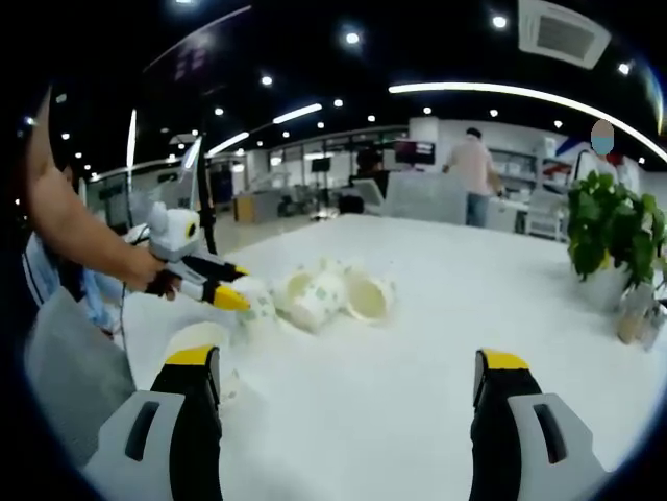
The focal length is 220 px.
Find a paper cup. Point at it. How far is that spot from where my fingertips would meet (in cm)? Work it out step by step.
Where the fingertips would meet: pixel (363, 344), depth ≈ 12.8 cm
Paper cup: pixel (323, 297), depth ≈ 32.0 cm
Ahead = object depth − fingertip depth = 32.0 − 12.8 = 19.2 cm
Right of the fingertips ≈ -4.2 cm
Down from the fingertips ≈ 1.0 cm
Distance = √(ahead² + right² + down²) = √(19.2² + (-4.2)² + 1.0²) = 19.7 cm
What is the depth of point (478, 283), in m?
0.430
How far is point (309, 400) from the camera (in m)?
0.201
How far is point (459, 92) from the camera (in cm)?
315.5
